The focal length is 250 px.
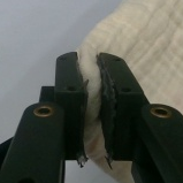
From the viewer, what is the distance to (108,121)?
0.091 metres

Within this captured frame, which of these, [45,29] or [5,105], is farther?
[45,29]

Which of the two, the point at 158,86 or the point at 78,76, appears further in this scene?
the point at 158,86

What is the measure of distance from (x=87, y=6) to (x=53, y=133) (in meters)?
0.233

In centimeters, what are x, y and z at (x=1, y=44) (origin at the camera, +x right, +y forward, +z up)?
(-9.2, 24.8, 4.8)

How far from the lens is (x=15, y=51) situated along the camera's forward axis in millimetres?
244

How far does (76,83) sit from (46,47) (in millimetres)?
169

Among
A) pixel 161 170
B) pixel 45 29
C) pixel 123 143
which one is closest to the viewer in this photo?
pixel 161 170

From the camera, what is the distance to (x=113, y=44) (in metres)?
0.156

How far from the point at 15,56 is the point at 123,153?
0.185 m

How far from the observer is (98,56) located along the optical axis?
119 mm

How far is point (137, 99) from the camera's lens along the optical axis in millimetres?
84

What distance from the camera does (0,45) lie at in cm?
24.7

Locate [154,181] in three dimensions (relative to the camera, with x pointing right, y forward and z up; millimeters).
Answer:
(17, 72, -25)

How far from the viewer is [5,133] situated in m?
0.206

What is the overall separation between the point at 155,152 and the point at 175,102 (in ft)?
0.420

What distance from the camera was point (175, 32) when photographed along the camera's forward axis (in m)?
0.191

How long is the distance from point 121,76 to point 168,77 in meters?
0.106

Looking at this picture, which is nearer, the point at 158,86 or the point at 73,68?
the point at 73,68

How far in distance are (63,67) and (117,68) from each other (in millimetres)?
22

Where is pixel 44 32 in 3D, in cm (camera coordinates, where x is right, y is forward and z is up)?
(-5.0, 25.6, 6.2)

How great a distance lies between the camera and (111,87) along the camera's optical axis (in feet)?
0.297

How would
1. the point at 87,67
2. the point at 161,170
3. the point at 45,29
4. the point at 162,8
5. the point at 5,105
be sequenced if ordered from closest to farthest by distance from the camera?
1. the point at 161,170
2. the point at 87,67
3. the point at 162,8
4. the point at 5,105
5. the point at 45,29
